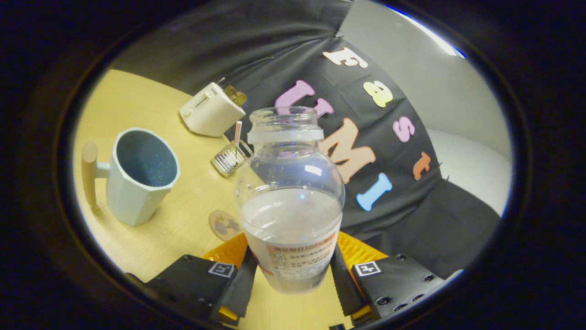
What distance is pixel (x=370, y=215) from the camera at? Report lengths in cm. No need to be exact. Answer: 89 centimetres
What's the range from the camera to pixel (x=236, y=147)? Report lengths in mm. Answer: 374 millimetres
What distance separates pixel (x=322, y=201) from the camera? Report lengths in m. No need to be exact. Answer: 0.08 metres
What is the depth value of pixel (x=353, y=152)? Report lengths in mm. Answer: 857 millimetres
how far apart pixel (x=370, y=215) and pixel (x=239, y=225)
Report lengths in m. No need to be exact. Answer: 0.90 metres
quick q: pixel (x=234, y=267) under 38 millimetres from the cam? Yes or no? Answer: no
